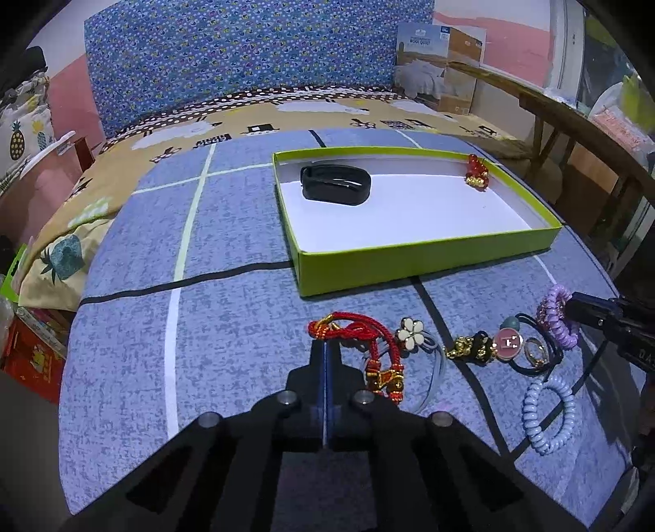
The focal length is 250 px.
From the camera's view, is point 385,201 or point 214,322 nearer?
point 214,322

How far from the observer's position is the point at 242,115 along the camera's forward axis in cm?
71.9

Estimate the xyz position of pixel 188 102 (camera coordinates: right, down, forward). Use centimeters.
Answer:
(-68.3, -90.5, 89.7)

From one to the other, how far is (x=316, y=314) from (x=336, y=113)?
2.735 ft

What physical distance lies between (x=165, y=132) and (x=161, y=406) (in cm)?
95.5

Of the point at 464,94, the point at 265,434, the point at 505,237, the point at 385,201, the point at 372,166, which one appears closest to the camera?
the point at 265,434

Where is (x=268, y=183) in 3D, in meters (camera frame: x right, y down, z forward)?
(-0.057, -0.101, 0.240)

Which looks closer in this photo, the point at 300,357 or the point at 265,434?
the point at 265,434

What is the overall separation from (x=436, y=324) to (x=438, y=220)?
0.362 feet

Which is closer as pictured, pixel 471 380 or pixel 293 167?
pixel 471 380

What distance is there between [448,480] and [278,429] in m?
0.050

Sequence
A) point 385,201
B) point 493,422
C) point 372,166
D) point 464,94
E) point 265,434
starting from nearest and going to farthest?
point 265,434, point 493,422, point 385,201, point 372,166, point 464,94

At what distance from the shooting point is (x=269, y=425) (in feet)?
0.209

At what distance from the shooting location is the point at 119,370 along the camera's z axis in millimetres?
106

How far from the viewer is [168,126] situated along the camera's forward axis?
0.711 metres

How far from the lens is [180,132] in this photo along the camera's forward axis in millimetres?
633

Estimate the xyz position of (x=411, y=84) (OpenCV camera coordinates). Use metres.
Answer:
(0.492, -1.106, 1.027)

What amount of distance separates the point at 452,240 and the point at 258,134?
0.596 metres

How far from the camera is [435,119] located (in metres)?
0.813

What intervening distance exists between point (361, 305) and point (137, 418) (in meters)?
0.145

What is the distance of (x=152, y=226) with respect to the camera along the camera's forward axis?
0.633 feet

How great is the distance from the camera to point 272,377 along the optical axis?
117 millimetres

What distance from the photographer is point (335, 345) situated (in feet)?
0.380
